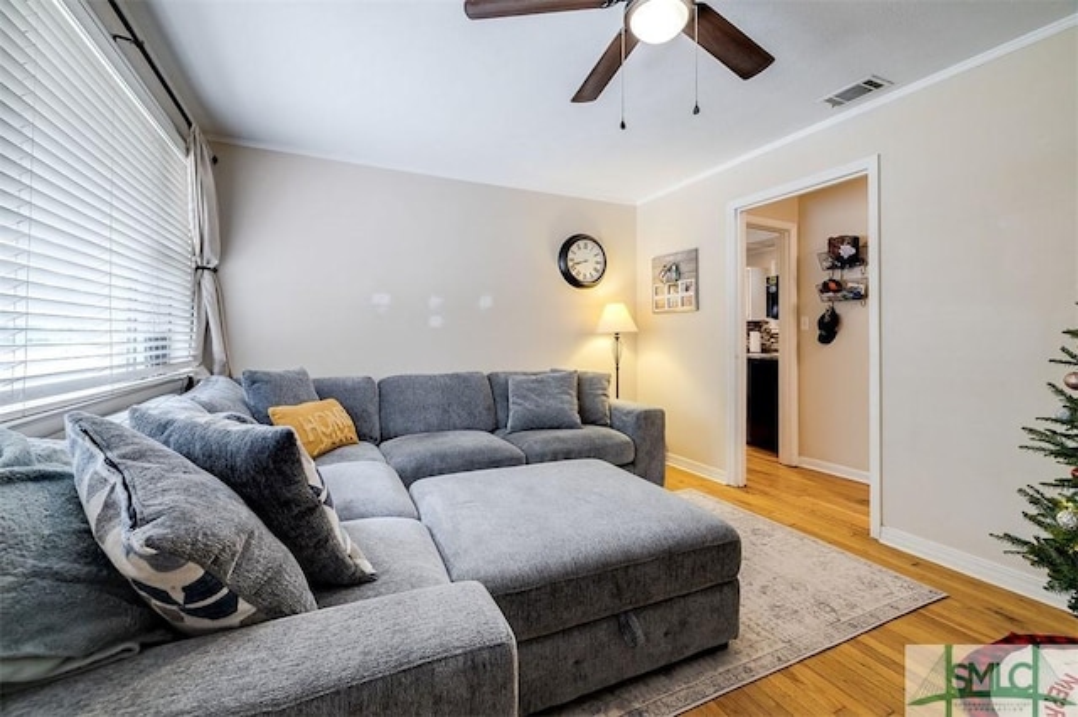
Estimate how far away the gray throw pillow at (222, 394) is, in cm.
220.3
